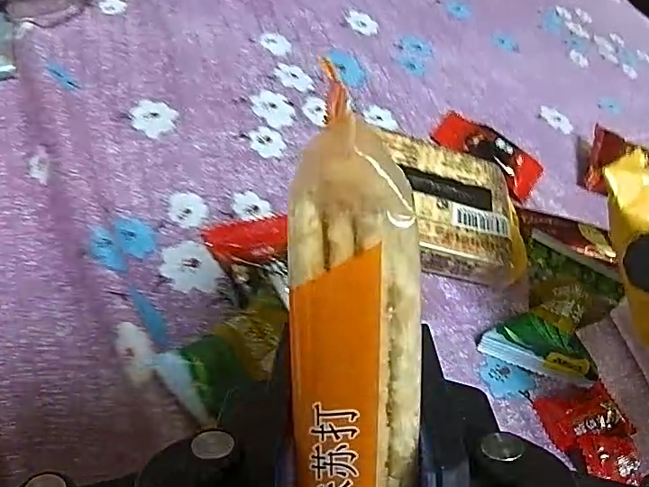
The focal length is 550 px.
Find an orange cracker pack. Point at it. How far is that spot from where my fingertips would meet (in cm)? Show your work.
Where the fingertips would meet: at (350, 338), depth ≈ 13.1 cm
Orange cracker pack: at (351, 208), depth ≈ 8.3 cm
Ahead = object depth − fingertip depth = 8.3 − 13.1 = -4.8 cm
Right of the fingertips ≈ 0.0 cm
Down from the fingertips ≈ -3.3 cm
Distance = √(ahead² + right² + down²) = √((-4.8)² + 0.0² + (-3.3)²) = 5.8 cm
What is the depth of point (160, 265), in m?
0.21
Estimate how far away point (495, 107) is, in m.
0.35
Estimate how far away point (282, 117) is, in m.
0.29
